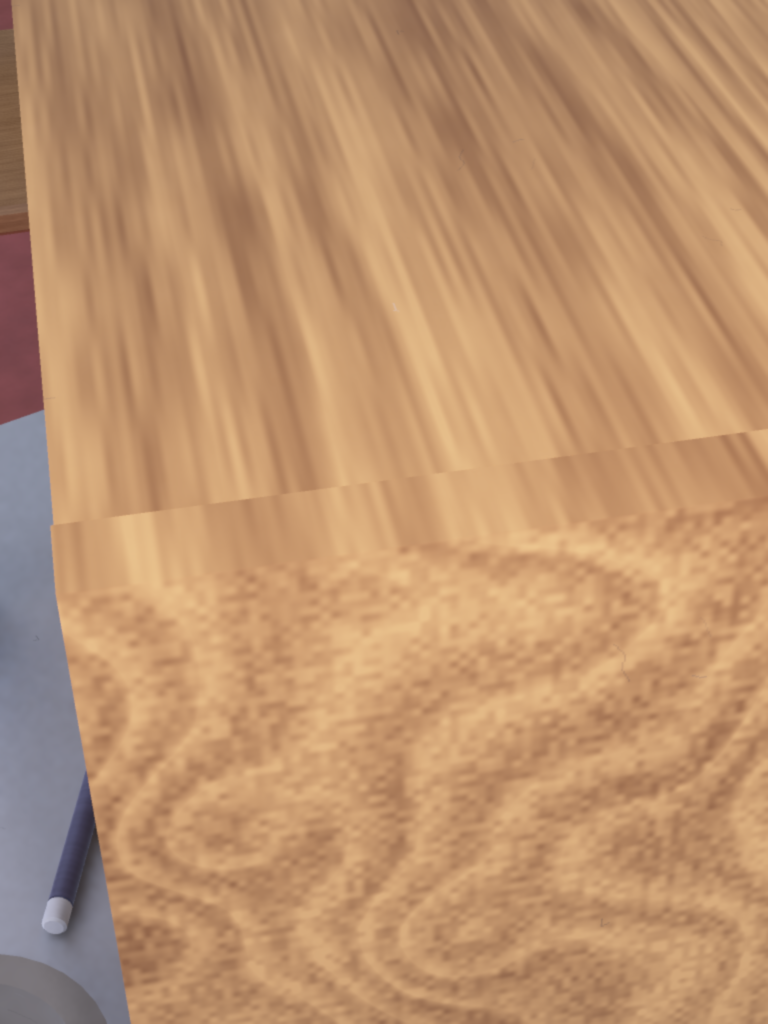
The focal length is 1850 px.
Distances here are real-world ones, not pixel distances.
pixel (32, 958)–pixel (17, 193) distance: 46.9 inches
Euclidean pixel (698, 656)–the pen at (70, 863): 16.7 inches
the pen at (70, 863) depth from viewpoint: 27.3 inches
